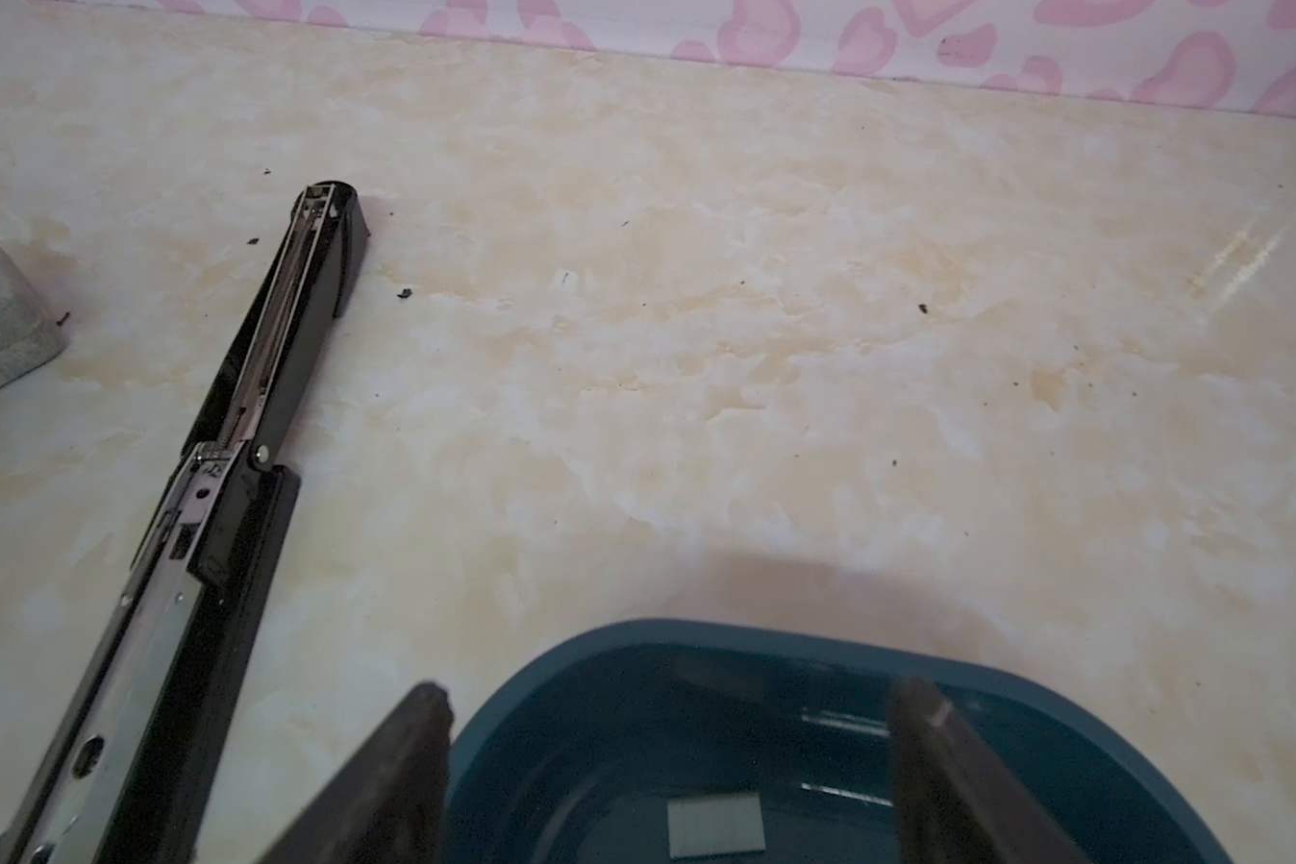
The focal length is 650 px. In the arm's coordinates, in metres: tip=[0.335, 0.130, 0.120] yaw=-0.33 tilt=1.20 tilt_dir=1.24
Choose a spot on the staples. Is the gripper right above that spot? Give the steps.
Staples: at (714, 826)
Going straight down, the gripper lands at: (657, 830)
Error right in the picture: about 0.016 m
Error up in the picture: about 0.000 m
Picture right, in the arm's axes = (cos(yaw), sin(yaw)) = (cos(-0.33), sin(-0.33)) = (0.946, -0.324)
Picture up, in the arm's axes = (-sin(yaw), cos(yaw)) = (0.324, 0.946)
Move = error right * picture right + error up * picture up = 0.016 * (0.946, -0.324) + 0.000 * (0.324, 0.946) = (0.015, -0.005) m
Goal = tip + move = (0.335, 0.130) + (0.015, -0.005) = (0.350, 0.125) m
Length of the move = sqrt(0.015^2 + (-0.005)^2) = 0.016 m
Lined up (within 0.02 m)? 0.016 < 0.02, so yes
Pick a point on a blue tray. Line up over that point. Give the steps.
Blue tray: at (745, 646)
Going straight down, the gripper lands at: (657, 830)
Error right in the picture: about 0.020 m
Error up in the picture: about 0.024 m
Picture right, in the arm's axes = (cos(yaw), sin(yaw)) = (cos(-0.33), sin(-0.33)) = (0.946, -0.324)
Picture up, in the arm's axes = (-sin(yaw), cos(yaw)) = (0.324, 0.946)
Move = error right * picture right + error up * picture up = 0.020 * (0.946, -0.324) + 0.024 * (0.324, 0.946) = (0.027, 0.016) m
Goal = tip + move = (0.335, 0.130) + (0.027, 0.016) = (0.362, 0.146) m
Length of the move = sqrt(0.027^2 + 0.016^2) = 0.031 m
Lined up already (within 0.02 m)? 0.031 >= 0.02, so no
